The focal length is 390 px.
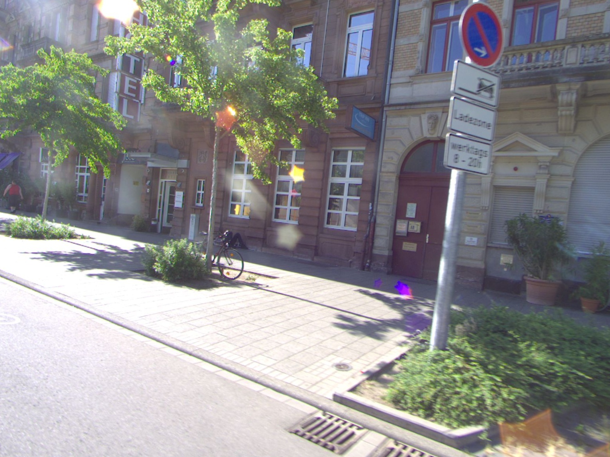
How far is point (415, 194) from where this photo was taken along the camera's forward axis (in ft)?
37.6

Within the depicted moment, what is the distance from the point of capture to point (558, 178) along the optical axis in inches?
355

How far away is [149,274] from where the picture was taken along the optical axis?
8.71 m

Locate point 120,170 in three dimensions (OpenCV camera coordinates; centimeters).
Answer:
(-929, -281, 2077)

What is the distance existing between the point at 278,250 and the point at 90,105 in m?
8.14

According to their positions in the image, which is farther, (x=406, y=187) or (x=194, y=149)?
(x=194, y=149)

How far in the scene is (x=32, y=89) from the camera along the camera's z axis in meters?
13.5

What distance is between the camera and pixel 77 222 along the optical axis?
21135 mm

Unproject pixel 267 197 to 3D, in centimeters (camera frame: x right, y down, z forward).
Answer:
(-134, -109, 1452)

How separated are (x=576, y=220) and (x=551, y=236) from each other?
897 mm

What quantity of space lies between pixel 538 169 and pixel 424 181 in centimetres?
297

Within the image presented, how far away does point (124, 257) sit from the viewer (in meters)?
10.8

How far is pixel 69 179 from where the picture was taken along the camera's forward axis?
23.3 meters

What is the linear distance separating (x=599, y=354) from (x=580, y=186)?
6.17m

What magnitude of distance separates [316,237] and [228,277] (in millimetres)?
4597

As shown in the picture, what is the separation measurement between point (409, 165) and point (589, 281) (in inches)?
245

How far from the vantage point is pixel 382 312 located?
265 inches

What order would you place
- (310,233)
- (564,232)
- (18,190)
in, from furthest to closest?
(18,190), (310,233), (564,232)

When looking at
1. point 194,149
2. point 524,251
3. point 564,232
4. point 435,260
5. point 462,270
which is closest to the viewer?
point 564,232

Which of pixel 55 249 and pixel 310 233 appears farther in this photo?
pixel 310 233

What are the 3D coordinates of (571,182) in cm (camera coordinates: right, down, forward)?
(630, -106, 890)

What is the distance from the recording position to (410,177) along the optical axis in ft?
37.7

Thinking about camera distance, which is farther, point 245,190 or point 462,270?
point 245,190
